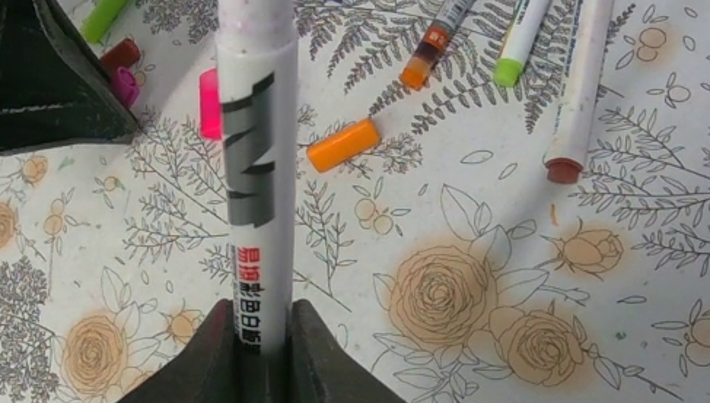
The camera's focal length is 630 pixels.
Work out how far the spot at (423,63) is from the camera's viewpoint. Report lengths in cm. 27.4 centimetres
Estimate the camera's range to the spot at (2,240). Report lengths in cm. 33.4 centimetres
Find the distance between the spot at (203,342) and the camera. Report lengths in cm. 11.0 centimetres
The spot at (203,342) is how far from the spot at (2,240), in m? 0.283 metres
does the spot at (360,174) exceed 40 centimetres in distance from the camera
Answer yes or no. no
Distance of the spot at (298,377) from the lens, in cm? 10.8 centimetres
